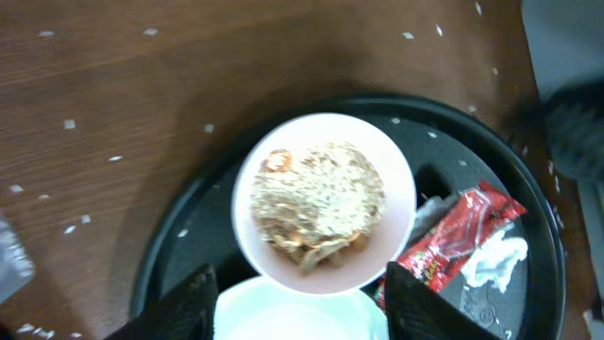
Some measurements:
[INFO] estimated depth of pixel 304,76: 24.0 cm
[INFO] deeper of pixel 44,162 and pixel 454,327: pixel 44,162
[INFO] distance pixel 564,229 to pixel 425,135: 17.7 cm
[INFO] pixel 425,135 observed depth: 25.5 cm
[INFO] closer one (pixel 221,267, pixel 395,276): pixel 395,276
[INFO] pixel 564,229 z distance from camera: 29.2 cm
